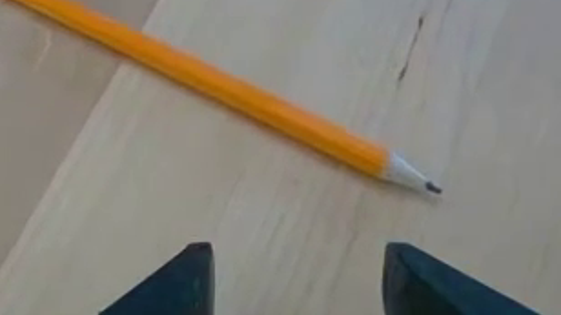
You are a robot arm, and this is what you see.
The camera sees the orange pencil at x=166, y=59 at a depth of 16.4 cm.
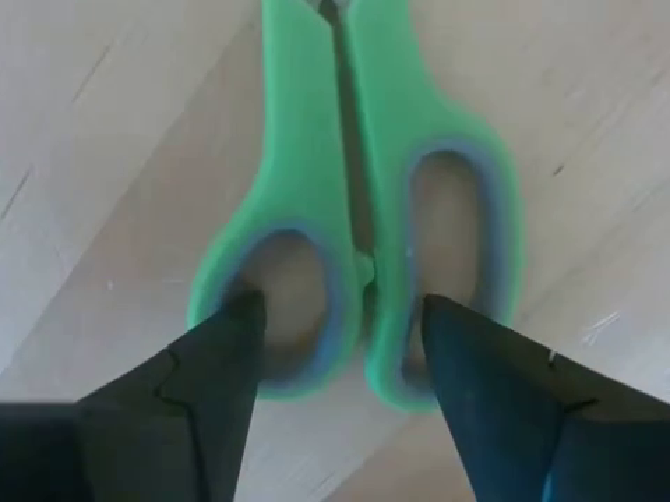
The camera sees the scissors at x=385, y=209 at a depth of 10.3 cm.
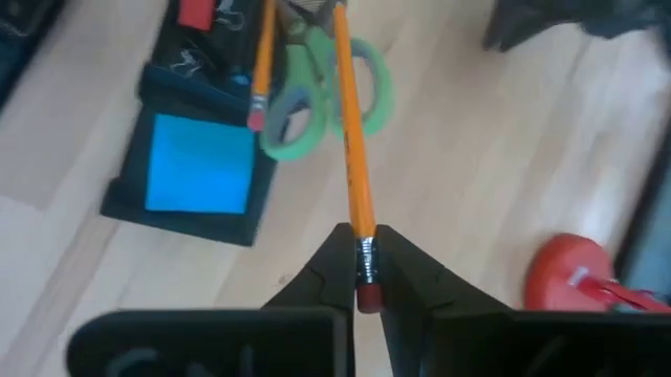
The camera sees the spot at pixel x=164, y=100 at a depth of 26.2 cm.
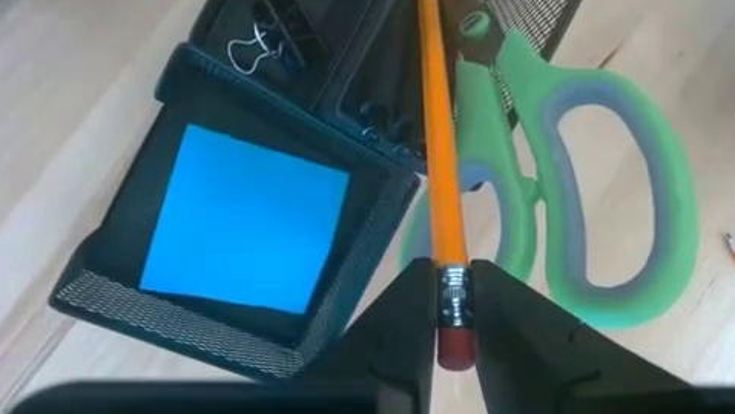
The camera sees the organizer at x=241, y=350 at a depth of 22.0 cm.
